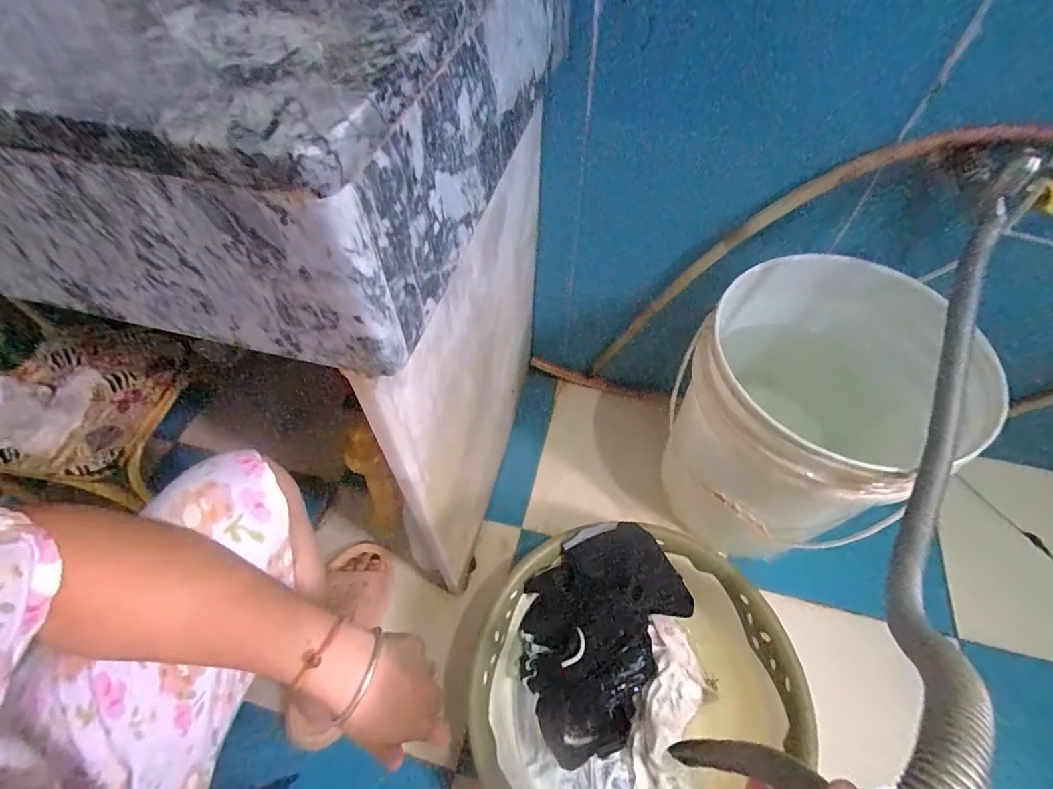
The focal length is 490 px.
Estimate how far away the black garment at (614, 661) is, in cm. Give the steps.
Opposite edges: (650, 534), (544, 741)
Actual size: about 30.3 cm
Size in the image = sqrt((650 - 544)^2 + (741 - 534)^2) = 233 px
Distance from the camera = focal length * actual size / size in the image = 490 * 30.3 / 233 = 63.7 cm
